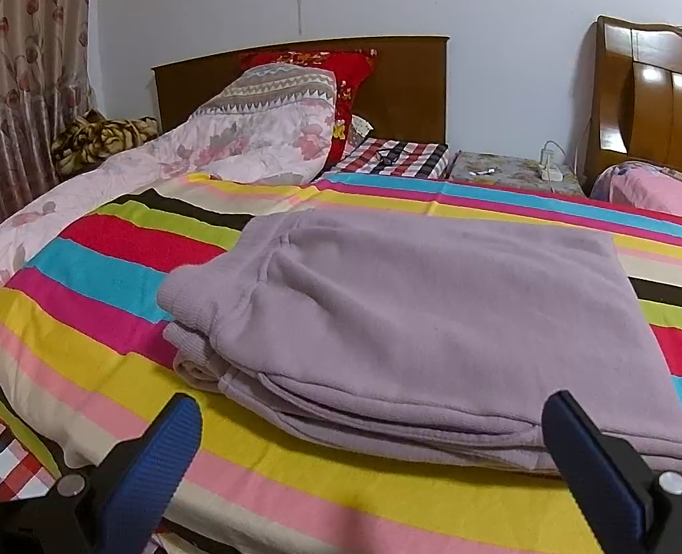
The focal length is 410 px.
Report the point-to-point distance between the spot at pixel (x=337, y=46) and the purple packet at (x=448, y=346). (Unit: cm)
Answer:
Purple packet not found
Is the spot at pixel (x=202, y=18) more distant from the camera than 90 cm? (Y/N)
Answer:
Y
